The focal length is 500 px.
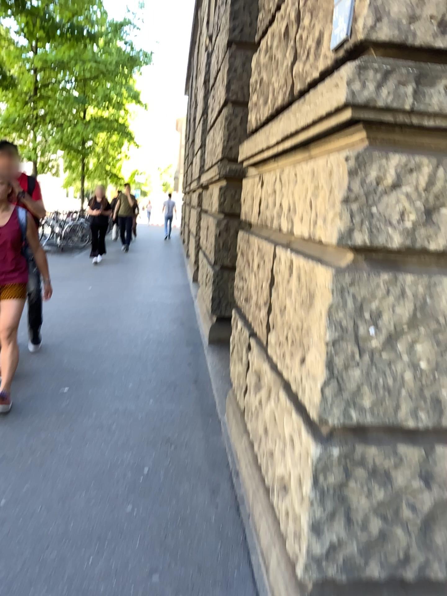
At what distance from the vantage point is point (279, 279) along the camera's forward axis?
1.93 metres

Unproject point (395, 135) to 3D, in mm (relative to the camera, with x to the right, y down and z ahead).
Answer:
(464, -436, 1346)

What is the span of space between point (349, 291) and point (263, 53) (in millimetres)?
1737

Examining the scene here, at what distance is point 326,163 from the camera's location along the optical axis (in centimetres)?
139

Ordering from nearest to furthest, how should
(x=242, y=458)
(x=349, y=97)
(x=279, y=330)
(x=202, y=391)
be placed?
(x=349, y=97)
(x=279, y=330)
(x=242, y=458)
(x=202, y=391)

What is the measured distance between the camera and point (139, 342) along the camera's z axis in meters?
4.94

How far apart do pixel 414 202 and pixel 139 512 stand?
179cm

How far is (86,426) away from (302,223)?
6.88 feet

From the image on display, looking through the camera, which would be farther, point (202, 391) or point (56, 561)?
point (202, 391)

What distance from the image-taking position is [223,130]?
4.83 metres

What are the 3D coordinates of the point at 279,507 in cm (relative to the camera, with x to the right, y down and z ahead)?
(20, 75, 177)

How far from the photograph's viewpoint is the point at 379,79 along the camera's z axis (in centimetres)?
122

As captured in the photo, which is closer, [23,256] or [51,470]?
[51,470]

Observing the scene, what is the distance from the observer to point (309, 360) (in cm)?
152

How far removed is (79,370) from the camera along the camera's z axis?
403cm

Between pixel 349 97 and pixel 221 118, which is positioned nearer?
pixel 349 97

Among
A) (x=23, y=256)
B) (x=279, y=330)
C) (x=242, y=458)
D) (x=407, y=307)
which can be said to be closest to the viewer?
(x=407, y=307)

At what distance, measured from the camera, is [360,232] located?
131 cm

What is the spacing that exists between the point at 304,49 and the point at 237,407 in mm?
1879

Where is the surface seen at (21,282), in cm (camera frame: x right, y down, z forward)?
(-141, -10, 344)

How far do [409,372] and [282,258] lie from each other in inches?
27.2

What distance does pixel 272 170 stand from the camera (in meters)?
2.19

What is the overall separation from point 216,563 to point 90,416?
59.5 inches
